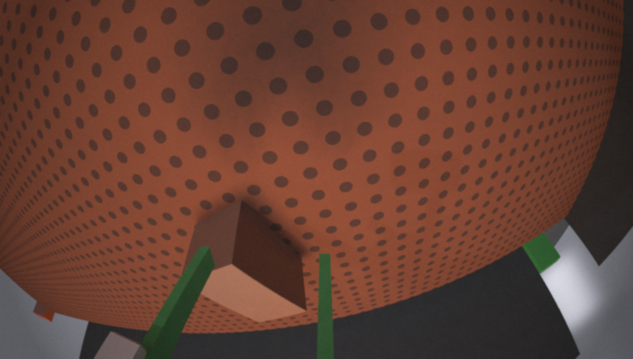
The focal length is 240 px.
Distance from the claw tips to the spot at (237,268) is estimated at 40 millimeters.
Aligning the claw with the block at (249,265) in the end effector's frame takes 20 millimeters to the left and 33 millimeters down.
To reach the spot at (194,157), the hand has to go left.
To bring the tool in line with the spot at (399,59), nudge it right.
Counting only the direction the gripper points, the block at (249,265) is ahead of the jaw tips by 31 millimeters.
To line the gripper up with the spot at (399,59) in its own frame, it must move 101 millimeters up.
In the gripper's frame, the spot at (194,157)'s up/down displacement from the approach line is 37 millimeters up.
